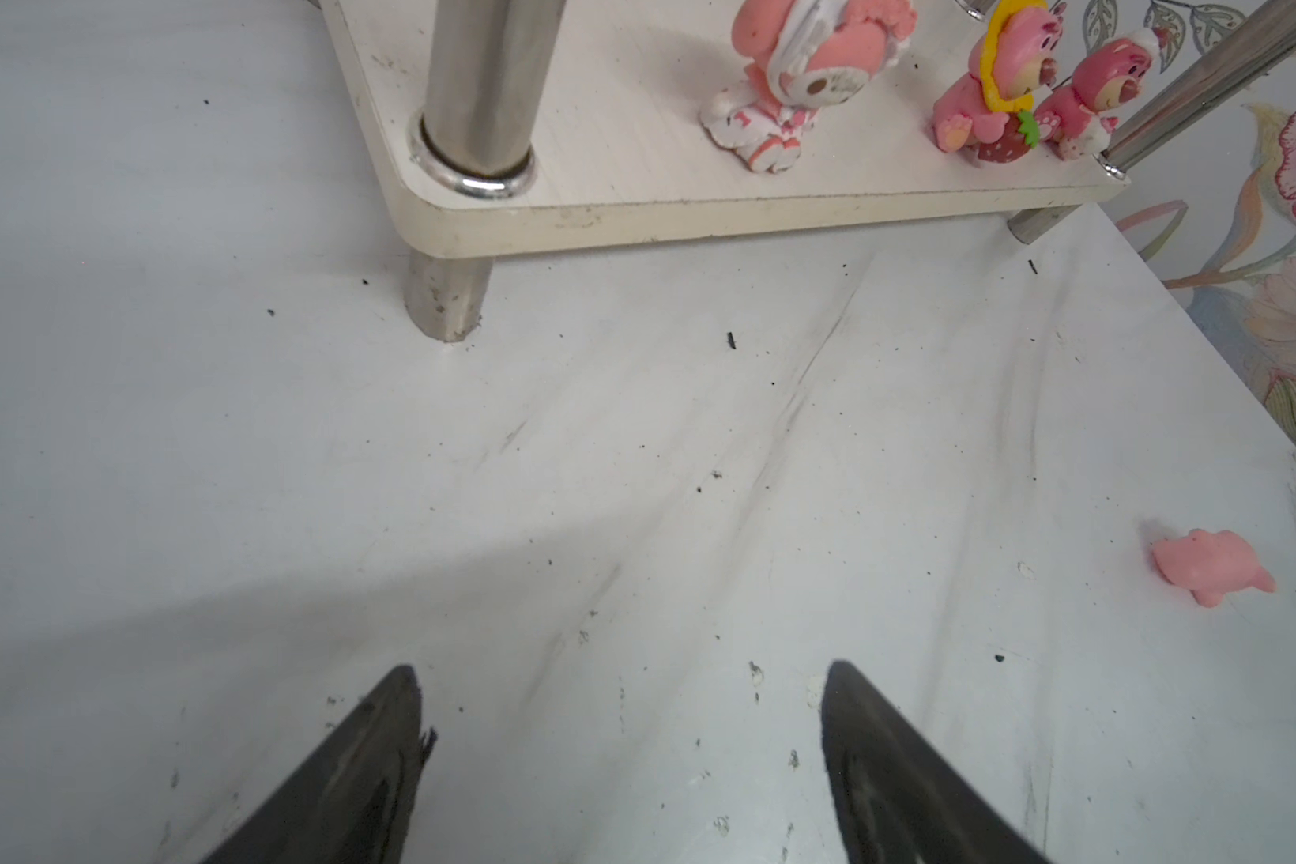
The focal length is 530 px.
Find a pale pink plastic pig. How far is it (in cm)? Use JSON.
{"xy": [1209, 562], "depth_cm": 27.0}
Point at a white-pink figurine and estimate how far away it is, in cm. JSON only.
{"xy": [824, 25], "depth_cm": 13.6}
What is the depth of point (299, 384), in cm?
15.5
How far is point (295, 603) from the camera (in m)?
0.131
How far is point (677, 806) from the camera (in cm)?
14.4
